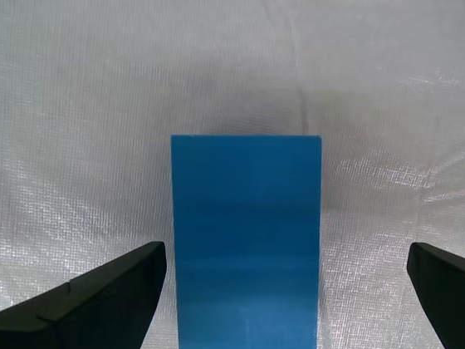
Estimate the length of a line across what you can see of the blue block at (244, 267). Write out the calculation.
Actual size ≈ 3.9 cm
Edge pixels: (175, 267), (319, 267)
Apparent size = 319 − 175 = 144 px
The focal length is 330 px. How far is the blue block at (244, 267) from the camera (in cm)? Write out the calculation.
Depth = focal length × actual size / apparent size = 330 × 3.9 / 144 = 8.9 cm
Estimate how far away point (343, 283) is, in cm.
13.4
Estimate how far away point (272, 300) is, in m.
0.091
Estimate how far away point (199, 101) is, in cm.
12.0
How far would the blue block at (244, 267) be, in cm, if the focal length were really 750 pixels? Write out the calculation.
Depth = focal length × actual size / apparent size = 750 × 3.9 / 144 = 20.3 cm
